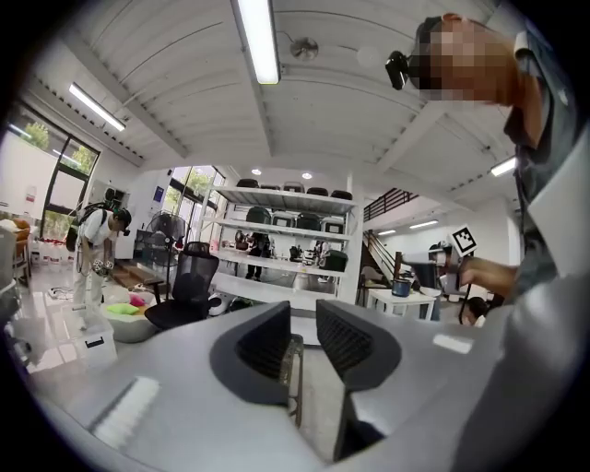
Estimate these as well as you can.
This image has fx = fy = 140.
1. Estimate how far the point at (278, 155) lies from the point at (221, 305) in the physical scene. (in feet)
8.1
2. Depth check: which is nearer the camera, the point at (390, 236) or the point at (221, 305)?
point at (221, 305)
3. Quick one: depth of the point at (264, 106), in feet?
4.4
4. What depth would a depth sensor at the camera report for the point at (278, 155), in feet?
7.3
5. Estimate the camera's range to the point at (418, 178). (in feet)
7.2
